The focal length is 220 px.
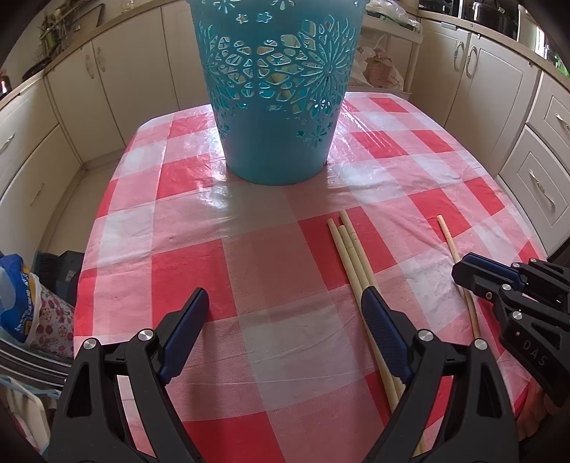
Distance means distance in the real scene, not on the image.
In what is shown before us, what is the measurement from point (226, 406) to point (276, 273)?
0.086 metres

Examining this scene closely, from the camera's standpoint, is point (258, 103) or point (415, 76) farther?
point (415, 76)

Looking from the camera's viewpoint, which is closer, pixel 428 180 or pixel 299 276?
pixel 299 276

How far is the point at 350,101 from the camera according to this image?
30.5 cm

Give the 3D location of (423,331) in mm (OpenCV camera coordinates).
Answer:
(56, 40, 69)

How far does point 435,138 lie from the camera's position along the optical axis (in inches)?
9.99

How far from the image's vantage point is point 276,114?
125 mm

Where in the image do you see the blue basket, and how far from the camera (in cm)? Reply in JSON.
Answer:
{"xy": [278, 88], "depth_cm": 10.9}

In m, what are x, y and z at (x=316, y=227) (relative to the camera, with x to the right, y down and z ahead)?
(0.024, -0.003, 0.157)

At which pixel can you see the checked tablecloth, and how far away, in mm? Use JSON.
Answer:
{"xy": [278, 338], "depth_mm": 111}

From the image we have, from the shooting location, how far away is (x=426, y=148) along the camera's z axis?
23.4 centimetres

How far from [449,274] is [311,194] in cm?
13.0

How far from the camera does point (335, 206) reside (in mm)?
170

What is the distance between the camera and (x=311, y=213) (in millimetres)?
164

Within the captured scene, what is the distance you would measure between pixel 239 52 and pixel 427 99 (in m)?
1.046

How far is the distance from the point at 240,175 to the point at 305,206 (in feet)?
0.209

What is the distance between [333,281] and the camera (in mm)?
132

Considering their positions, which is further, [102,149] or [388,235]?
[102,149]

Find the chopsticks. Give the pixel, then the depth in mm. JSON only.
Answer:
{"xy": [351, 257], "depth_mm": 141}

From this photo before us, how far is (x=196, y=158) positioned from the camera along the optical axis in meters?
0.205
